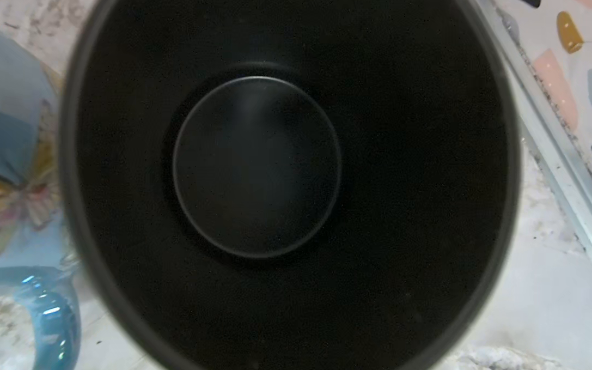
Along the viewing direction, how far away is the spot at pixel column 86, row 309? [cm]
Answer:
19.0 centimeters
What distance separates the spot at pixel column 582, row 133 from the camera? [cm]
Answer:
26.1 centimeters
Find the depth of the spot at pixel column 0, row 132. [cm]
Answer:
8.8 centimeters
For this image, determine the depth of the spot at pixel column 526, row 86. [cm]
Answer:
27.3 centimeters
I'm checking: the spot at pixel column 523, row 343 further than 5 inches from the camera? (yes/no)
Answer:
Yes
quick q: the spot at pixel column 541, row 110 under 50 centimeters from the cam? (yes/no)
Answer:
Yes
